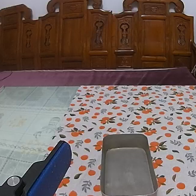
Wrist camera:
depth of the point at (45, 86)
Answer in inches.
Its depth is about 39.6 in.
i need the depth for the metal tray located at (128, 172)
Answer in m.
Roughly 0.451 m from the viewpoint.
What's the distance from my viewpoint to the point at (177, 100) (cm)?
That's 76.2 cm.
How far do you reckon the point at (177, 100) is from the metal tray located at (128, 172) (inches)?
Close to 17.8 in.
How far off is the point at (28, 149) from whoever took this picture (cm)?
Depth: 57.3 cm.
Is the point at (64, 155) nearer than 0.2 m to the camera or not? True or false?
True
